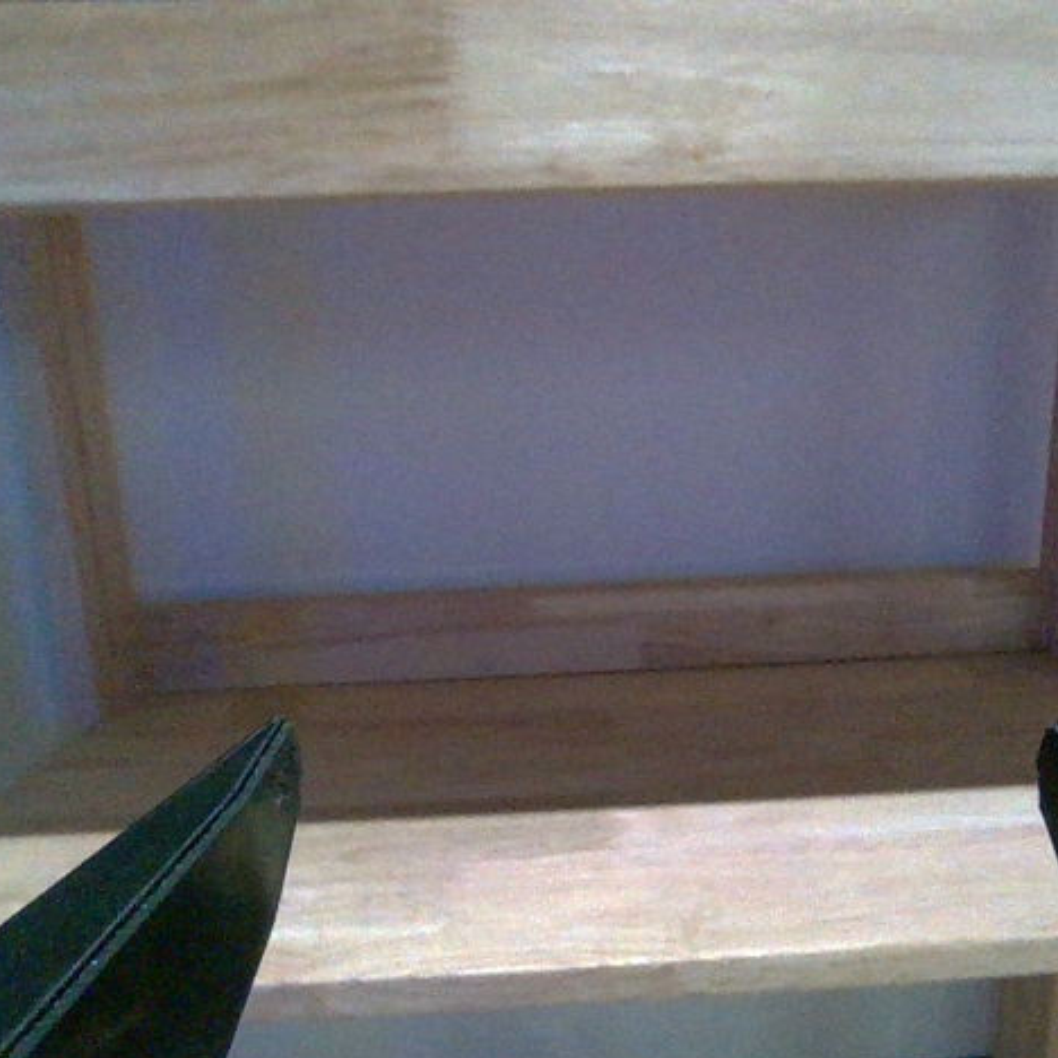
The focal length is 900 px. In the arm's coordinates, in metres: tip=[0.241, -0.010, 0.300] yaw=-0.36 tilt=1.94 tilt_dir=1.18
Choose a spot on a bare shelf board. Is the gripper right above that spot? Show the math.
Bare shelf board: at (611, 894)
Going straight down, the gripper lands: below the picture
Error right in the picture ≈ -0.008 m
Error up in the picture ≈ 0.251 m
Picture right, in the arm's axes = (cos(yaw), sin(yaw)) = (cos(-0.36), sin(-0.36)) = (0.936, -0.352)
Picture up, in the arm's axes = (-sin(yaw), cos(yaw)) = (0.352, 0.936)
Move = error right × picture right + error up × picture up = -0.008 × (0.936, -0.352) + 0.251 × (0.352, 0.936) = (0.081, 0.238) m
Target = tip + move = (0.241, -0.010) + (0.081, 0.238) = (0.322, 0.228) m
Distance to move = √(0.081² + 0.238²) = 0.251 m
Lined up (within 0.02 m)? 0.251 ≥ 0.02, so no
